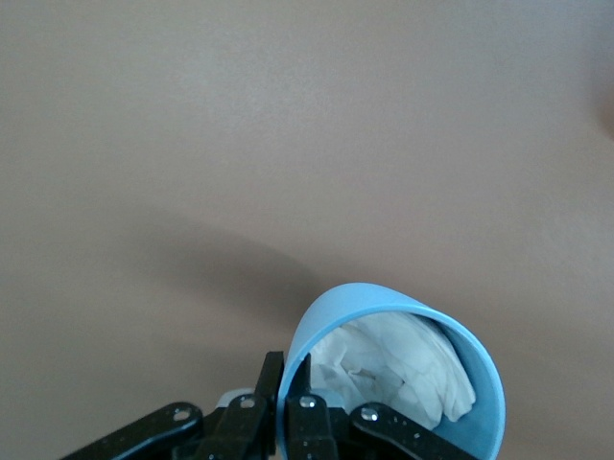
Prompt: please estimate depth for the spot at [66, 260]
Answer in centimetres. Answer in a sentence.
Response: From where the picture was taken, the spot at [66, 260] is about 25.6 cm away.

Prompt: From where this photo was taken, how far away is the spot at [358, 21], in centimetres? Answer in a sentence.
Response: The range from the camera to the spot at [358, 21] is 24.5 cm.

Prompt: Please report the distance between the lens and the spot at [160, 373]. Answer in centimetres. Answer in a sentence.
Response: The range from the camera to the spot at [160, 373] is 27.3 cm.

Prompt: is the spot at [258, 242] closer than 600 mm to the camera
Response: yes

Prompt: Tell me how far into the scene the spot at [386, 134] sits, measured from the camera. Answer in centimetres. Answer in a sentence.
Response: In camera coordinates, the spot at [386, 134] has a depth of 25.7 cm.

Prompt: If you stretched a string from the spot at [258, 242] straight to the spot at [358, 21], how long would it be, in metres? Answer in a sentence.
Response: Measured point to point, the spot at [258, 242] and the spot at [358, 21] are 0.163 m apart.

